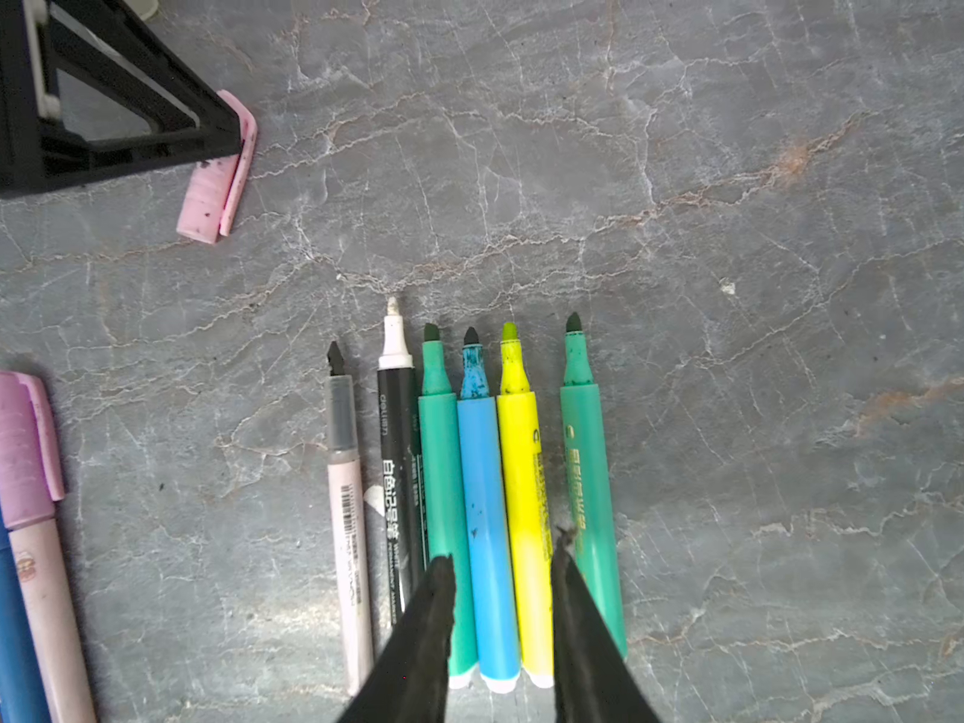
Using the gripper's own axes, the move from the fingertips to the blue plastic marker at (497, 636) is 0.001 metres to the right, 0.062 metres down and 0.024 metres forward.
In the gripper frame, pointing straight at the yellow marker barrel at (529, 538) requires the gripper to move down.
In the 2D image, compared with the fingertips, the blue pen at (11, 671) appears lower.
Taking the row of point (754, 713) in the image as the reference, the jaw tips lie above it.
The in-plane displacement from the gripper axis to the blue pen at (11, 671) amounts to 0.177 metres to the left and 0.079 metres down.
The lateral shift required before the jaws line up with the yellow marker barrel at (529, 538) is 0.013 metres to the right.
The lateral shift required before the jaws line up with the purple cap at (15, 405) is 0.186 metres to the left.
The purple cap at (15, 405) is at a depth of 0.159 metres.
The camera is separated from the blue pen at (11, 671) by 0.150 metres.
